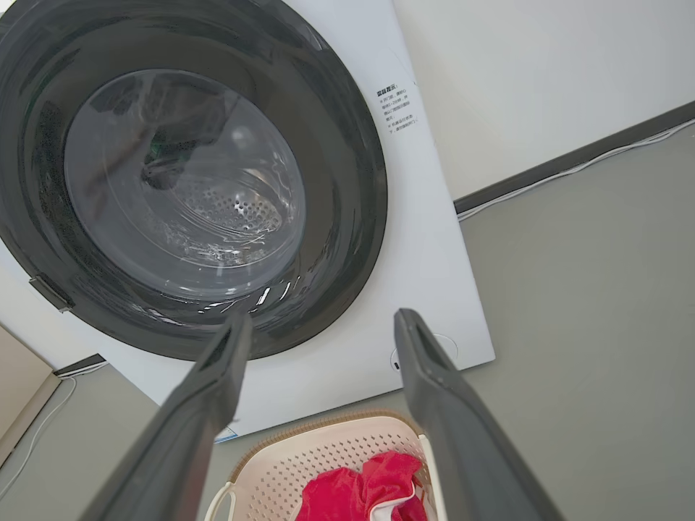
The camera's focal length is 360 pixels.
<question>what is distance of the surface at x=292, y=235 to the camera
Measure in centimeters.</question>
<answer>Around 51.4 centimeters.</answer>
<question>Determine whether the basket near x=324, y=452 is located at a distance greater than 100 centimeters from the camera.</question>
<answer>No.</answer>
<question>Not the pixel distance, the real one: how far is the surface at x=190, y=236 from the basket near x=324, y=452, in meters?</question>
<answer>Around 0.399 meters.</answer>
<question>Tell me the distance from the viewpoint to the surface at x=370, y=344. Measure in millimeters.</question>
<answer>Around 633 millimeters.</answer>
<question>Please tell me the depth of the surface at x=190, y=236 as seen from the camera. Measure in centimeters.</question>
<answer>Around 53.3 centimeters.</answer>
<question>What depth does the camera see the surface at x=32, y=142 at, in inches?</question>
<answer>Around 16.0 inches.</answer>
